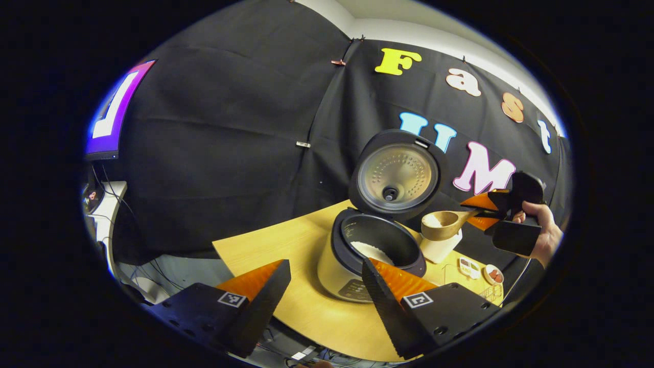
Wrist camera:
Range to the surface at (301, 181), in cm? The depth is 109.5 cm.
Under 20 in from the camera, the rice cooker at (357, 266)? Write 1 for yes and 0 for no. 1
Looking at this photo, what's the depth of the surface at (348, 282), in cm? The surface at (348, 282) sits about 23.8 cm away.
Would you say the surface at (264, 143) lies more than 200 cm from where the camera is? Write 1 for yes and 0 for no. 0
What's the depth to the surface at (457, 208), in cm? Its depth is about 69.3 cm.
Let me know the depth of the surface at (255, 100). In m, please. It's about 0.614 m away.
